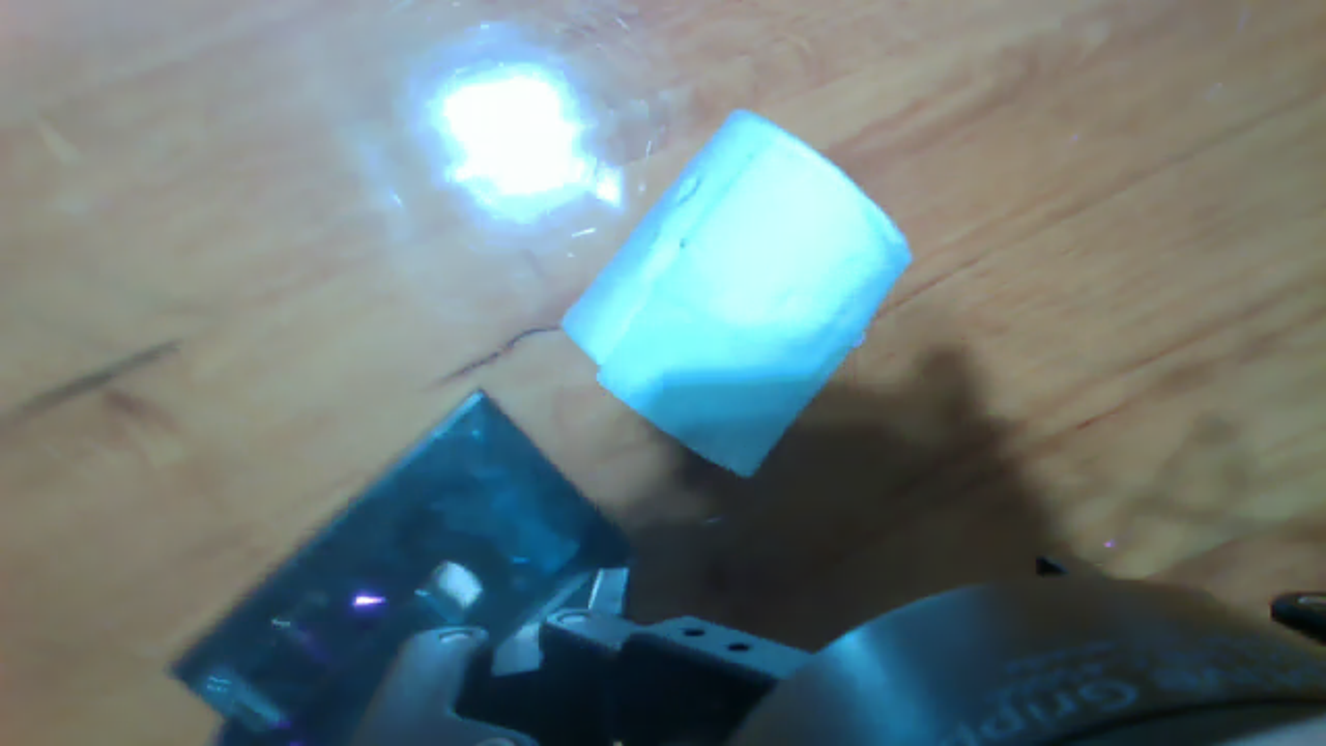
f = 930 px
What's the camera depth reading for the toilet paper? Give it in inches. about 12.7in
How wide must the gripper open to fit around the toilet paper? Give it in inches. about 4.2in
